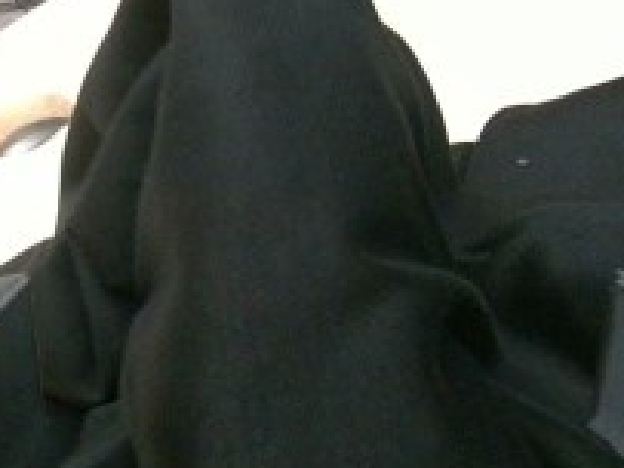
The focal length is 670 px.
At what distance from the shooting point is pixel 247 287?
0.294 feet

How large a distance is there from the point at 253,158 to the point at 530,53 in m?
0.217

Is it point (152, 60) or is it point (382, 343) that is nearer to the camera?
point (382, 343)

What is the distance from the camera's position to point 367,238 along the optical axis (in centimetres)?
9.7

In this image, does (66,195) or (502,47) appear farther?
(502,47)

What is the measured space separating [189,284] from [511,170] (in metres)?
0.128

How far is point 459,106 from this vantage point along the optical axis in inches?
10.55

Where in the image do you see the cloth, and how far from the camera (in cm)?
[275,269], 9.1 cm

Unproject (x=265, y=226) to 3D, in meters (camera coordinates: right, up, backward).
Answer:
(-0.007, 0.001, -0.094)

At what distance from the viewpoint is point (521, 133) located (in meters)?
0.203

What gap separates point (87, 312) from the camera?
0.144 meters

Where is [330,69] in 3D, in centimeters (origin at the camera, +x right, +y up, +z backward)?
(0.3, 2.8, -11.6)

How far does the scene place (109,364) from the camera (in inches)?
5.47

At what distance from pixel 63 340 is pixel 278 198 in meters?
0.073

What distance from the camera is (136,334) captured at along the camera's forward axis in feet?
0.332

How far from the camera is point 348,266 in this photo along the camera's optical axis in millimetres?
93

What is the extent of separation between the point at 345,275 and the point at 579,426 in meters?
0.042

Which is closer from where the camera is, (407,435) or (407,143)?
(407,435)
